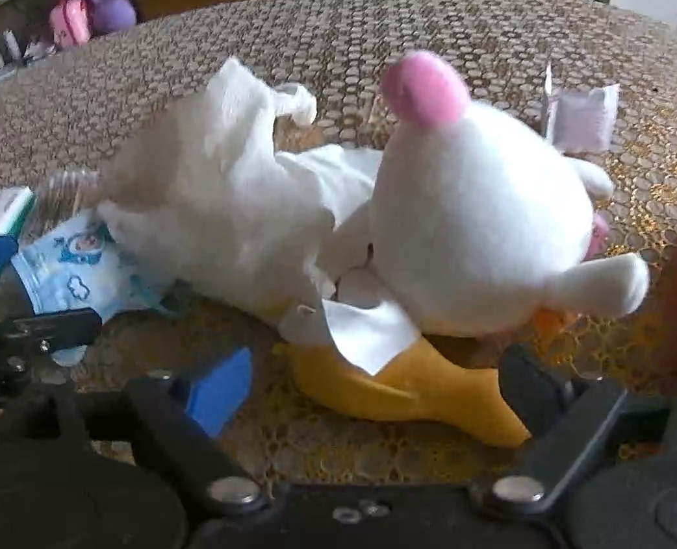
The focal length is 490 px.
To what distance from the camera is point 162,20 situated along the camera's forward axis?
54.0 centimetres

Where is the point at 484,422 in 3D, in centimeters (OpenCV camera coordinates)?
(5.1, 5.3, 16.1)

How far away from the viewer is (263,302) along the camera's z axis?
0.199 metres

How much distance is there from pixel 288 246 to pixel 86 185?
0.177 metres

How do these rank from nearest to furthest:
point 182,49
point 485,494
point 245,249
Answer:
1. point 485,494
2. point 245,249
3. point 182,49

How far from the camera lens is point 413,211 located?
0.163 metres

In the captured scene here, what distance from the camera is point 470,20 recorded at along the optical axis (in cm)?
41.2

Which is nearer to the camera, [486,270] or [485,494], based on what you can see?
[485,494]

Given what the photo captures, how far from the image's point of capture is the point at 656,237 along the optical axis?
21.9 centimetres

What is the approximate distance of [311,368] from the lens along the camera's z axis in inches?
7.06

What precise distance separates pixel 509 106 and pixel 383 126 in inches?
3.64

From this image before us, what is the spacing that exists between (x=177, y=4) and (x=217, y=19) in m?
1.103

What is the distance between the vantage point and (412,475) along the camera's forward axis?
170 mm

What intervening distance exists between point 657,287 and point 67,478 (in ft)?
0.794

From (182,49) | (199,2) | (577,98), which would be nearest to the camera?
(577,98)

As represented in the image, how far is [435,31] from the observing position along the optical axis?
400 mm

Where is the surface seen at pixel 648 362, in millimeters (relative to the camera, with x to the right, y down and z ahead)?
(134, 41, 178)

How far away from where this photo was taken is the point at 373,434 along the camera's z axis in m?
0.183

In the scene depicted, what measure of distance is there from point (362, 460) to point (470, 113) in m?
0.134

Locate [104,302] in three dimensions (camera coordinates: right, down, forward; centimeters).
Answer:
(-11.9, 1.6, 22.6)

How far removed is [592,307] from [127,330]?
212 mm

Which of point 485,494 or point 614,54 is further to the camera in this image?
point 614,54

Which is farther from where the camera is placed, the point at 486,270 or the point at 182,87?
the point at 182,87
